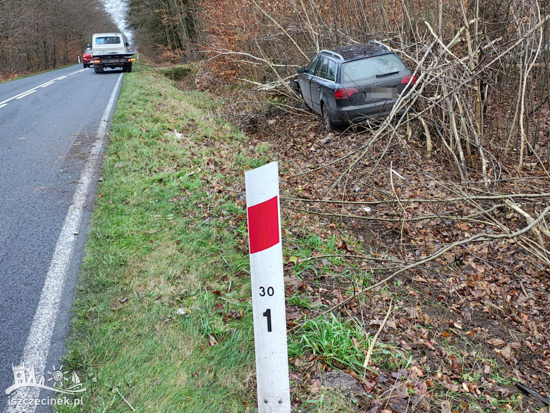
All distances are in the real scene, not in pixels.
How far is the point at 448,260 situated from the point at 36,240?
4593mm

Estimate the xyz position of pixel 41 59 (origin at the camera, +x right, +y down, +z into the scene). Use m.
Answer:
(-23.85, -14.98, 44.16)

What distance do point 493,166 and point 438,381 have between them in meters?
4.63

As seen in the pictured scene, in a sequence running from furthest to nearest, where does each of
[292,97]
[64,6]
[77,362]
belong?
[64,6]
[292,97]
[77,362]

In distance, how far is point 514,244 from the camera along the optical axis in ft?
18.8

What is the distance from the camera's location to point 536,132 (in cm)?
814

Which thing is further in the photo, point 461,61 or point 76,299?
point 461,61

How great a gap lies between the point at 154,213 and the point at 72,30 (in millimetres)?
56697

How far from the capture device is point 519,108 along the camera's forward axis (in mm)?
7863

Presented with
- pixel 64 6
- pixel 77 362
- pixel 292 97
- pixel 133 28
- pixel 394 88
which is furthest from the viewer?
pixel 64 6

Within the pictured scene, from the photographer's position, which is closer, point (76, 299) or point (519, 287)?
point (76, 299)

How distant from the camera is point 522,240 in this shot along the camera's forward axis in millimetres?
4781

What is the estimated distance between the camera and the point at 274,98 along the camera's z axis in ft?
43.5

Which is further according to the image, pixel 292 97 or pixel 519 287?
pixel 292 97

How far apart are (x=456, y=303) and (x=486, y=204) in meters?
2.21

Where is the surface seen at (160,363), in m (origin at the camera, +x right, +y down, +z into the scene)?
(-0.75, 1.02, 2.82)

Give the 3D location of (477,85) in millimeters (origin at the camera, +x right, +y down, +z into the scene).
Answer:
(3664, -2194, 7848)

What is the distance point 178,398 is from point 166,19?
99.8ft

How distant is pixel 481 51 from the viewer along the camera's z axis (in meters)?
7.29

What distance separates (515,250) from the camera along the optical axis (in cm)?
563

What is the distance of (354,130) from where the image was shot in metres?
9.52

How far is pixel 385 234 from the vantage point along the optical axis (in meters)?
5.74

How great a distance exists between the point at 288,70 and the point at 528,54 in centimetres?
766
